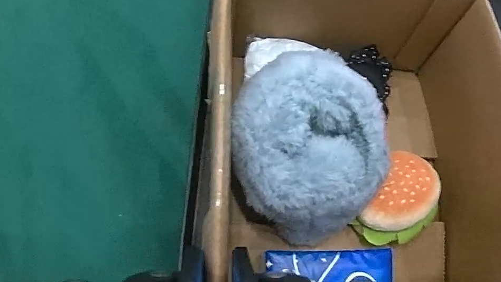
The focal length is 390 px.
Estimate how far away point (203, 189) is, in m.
0.21
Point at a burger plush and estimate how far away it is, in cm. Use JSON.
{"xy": [404, 205], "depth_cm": 19.2}
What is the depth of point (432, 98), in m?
0.23
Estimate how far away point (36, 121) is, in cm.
25.7
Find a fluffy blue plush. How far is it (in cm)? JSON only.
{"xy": [309, 147], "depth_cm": 16.9}
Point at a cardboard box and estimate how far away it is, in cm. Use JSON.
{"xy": [480, 262], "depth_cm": 17.2}
